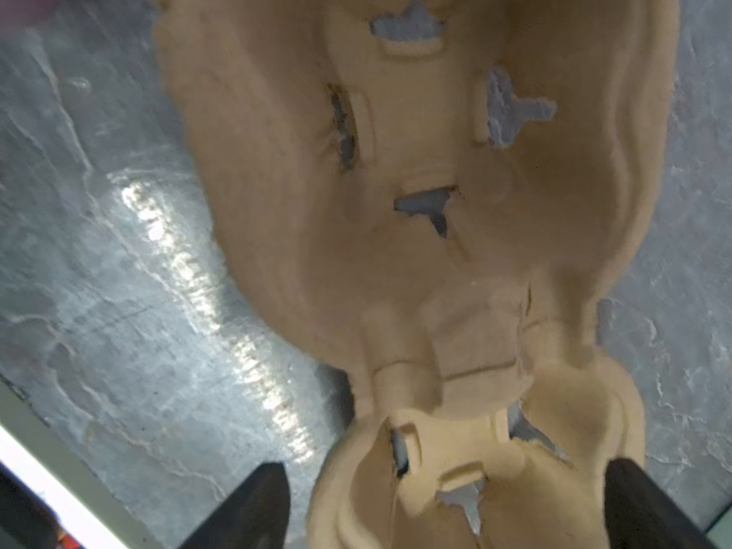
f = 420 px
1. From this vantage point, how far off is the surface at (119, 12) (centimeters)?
11.0 centimeters
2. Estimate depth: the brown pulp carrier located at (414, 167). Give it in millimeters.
130 millimeters
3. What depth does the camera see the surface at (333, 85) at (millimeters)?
118 millimeters
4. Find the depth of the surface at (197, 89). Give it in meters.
0.077 meters
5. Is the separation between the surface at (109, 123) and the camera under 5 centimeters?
no
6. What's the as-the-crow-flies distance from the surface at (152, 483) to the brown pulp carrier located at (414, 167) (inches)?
5.0 inches
